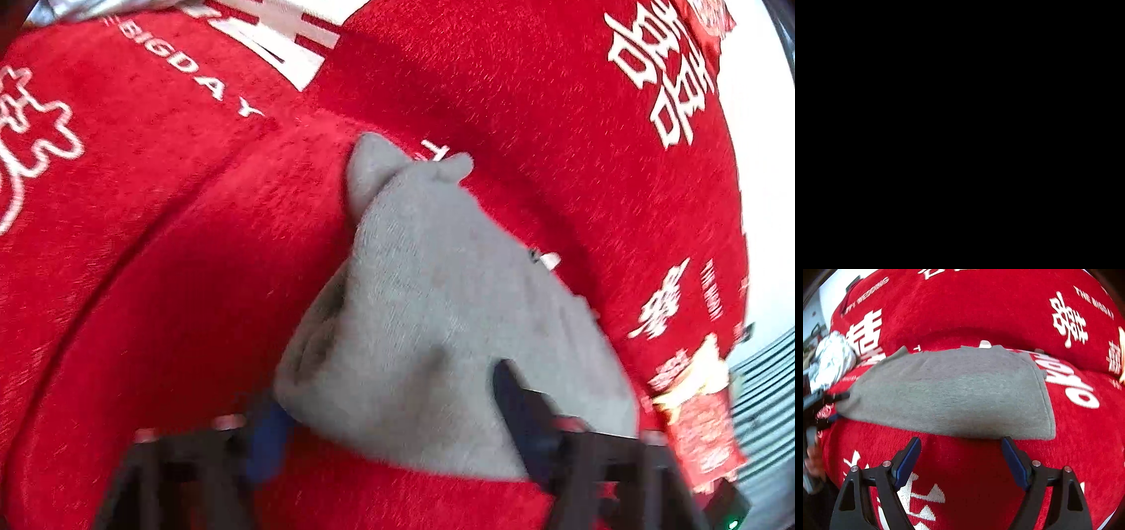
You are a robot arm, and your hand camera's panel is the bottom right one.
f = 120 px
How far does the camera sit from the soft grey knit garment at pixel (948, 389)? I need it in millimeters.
About 187 millimeters.
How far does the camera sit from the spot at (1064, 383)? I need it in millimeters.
About 193 millimeters.
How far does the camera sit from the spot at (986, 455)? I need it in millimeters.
About 119 millimeters.
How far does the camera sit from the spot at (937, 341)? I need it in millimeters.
About 377 millimeters.
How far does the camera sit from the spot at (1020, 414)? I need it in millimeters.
About 141 millimeters.
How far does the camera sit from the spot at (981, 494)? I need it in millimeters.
About 94 millimeters.
